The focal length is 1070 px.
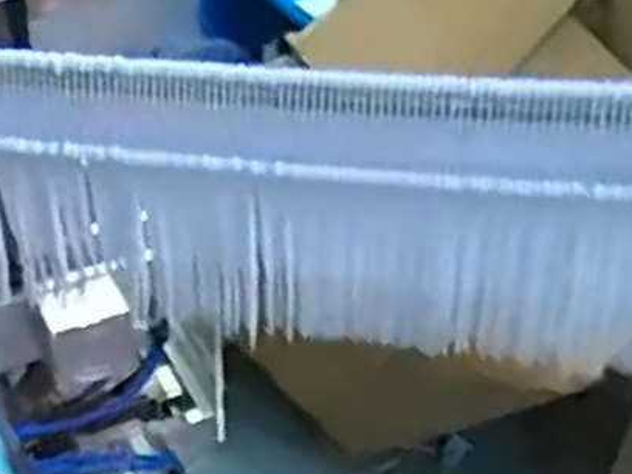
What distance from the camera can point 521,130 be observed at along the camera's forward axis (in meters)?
0.22

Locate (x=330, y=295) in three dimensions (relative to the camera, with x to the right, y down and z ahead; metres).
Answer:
(0.003, 0.014, 0.263)

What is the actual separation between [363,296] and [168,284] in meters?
0.05

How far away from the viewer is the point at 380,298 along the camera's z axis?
261 mm

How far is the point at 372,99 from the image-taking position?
8.90 inches

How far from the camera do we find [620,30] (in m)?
2.21

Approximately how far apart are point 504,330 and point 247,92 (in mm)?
85

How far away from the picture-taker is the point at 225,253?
0.26 m

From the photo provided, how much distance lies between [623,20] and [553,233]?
6.778ft

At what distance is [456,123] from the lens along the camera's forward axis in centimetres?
22.5

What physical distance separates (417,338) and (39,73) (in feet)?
0.36

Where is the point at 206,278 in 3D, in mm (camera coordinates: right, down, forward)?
(-27, 10, 265)

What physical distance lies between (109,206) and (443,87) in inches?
3.38

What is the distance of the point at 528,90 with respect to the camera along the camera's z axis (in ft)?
0.72

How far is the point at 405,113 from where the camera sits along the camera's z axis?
226 millimetres

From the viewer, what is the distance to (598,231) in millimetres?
241

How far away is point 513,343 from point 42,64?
4.99 inches

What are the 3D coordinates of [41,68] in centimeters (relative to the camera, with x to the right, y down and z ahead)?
(-6.1, -3.7, 23.1)
